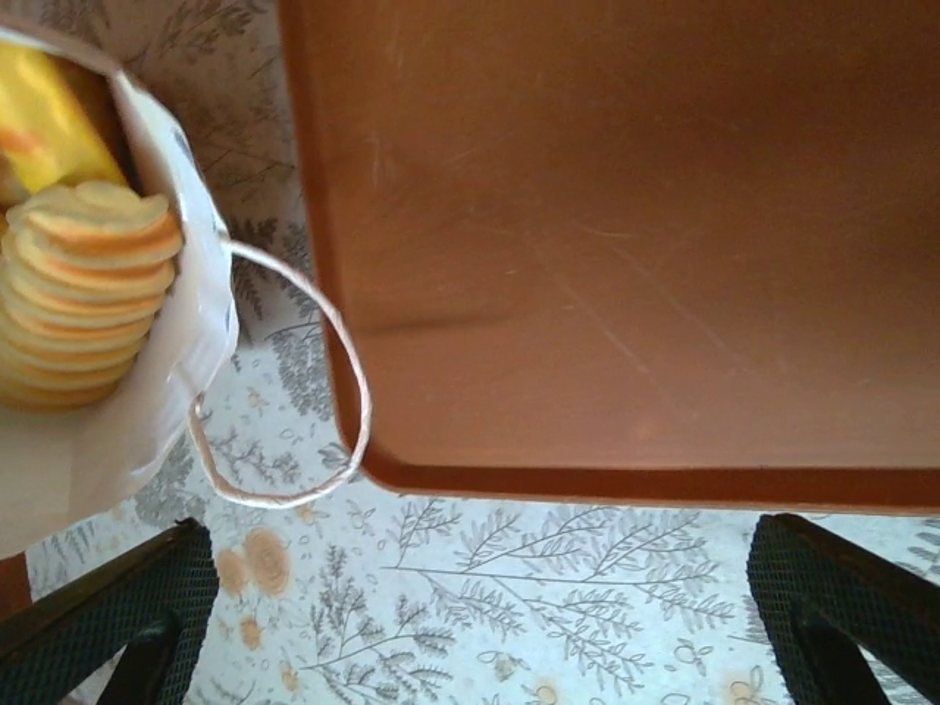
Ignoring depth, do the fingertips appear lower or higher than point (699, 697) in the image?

higher

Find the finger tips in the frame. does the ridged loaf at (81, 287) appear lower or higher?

higher

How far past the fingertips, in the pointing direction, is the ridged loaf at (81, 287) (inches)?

~5.9 inches

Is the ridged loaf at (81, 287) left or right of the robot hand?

left

